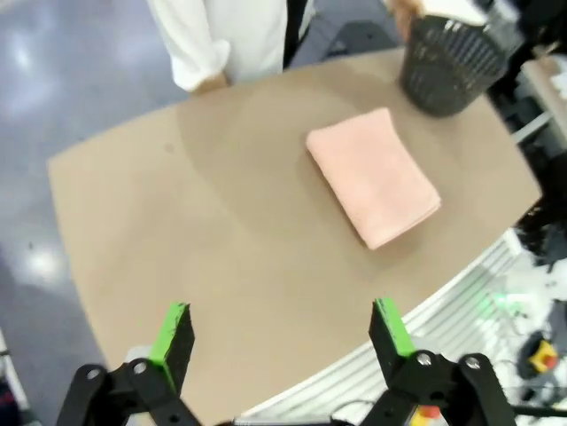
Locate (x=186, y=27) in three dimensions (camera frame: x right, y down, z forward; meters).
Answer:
(-0.169, -0.335, 0.481)

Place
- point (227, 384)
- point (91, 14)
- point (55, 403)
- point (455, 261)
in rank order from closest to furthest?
point (227, 384), point (455, 261), point (55, 403), point (91, 14)

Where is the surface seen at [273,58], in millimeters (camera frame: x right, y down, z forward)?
(-20, -356, 660)

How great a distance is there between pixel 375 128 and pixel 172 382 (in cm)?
62.1

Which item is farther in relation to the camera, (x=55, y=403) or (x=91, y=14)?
(x=91, y=14)

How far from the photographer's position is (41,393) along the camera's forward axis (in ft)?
3.36

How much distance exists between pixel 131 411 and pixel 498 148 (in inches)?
40.14

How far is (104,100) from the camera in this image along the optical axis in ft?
5.06

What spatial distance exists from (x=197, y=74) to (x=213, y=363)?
529 millimetres

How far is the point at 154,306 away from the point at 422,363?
0.49m

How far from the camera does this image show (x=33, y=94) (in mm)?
1465

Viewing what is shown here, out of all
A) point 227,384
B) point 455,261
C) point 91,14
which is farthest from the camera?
point 91,14

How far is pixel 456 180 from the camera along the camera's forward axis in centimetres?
70.9

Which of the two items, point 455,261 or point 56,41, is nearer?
point 455,261

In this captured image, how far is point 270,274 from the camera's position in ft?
1.81

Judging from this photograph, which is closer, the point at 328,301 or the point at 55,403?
the point at 328,301

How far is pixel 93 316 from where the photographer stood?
467mm

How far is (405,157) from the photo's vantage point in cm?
62.3

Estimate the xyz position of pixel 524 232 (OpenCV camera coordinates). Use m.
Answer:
(1.636, 0.103, 1.745)

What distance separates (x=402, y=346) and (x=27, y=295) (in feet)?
5.46

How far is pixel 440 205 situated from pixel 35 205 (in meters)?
1.72

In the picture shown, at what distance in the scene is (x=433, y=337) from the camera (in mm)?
723

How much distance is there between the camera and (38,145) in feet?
4.54
